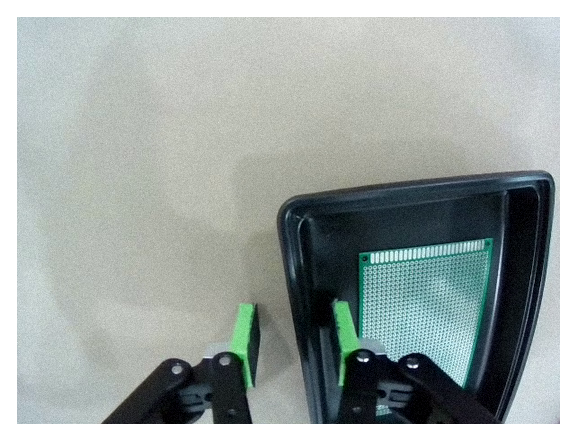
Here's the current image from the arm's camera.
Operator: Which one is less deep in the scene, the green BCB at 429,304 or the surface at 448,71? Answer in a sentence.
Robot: The nearer one is the surface at 448,71.
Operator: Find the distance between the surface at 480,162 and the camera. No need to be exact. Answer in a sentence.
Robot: It's 0.15m away.
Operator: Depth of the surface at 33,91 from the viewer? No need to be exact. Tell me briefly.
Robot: Maybe 0.13m.
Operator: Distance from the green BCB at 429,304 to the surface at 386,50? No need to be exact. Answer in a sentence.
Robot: I get 0.13m.
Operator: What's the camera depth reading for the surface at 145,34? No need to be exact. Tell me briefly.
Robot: Somewhere near 0.13m.
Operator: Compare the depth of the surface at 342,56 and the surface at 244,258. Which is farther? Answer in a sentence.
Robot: The farther one is the surface at 244,258.
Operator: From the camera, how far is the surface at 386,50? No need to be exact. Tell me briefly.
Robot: 0.13m or so.
